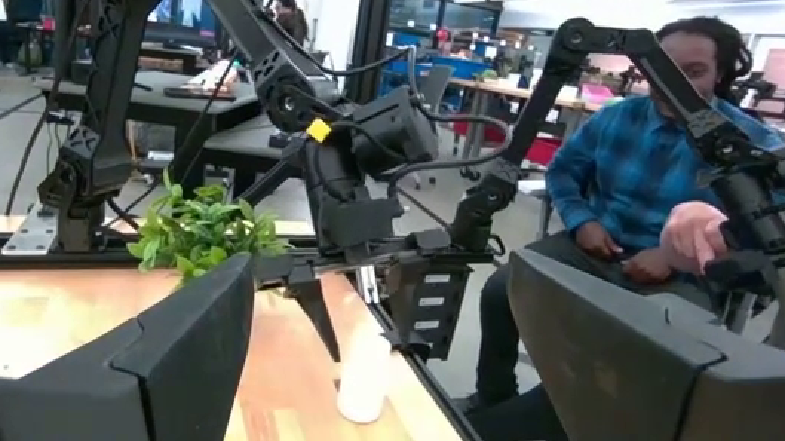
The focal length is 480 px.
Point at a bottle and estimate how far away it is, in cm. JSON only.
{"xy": [364, 383], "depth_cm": 47.6}
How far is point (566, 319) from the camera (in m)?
0.083
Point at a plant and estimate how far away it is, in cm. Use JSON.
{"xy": [199, 230], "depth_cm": 47.0}
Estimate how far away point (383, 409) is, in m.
0.455
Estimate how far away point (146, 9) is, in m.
0.544
